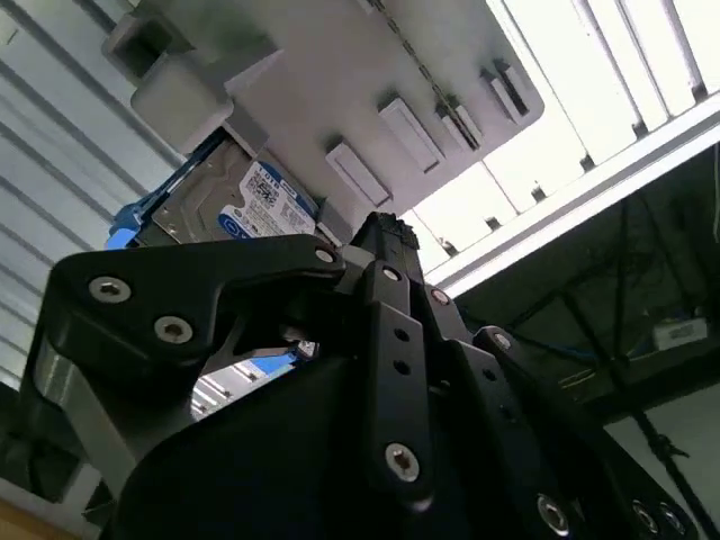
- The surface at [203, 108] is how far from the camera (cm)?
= 17.2
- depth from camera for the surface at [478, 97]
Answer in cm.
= 29.6
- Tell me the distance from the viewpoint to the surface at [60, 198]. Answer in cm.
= 35.2
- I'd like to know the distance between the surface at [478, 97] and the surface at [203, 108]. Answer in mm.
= 194
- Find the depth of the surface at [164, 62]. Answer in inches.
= 6.6
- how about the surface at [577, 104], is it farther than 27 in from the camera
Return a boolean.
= False
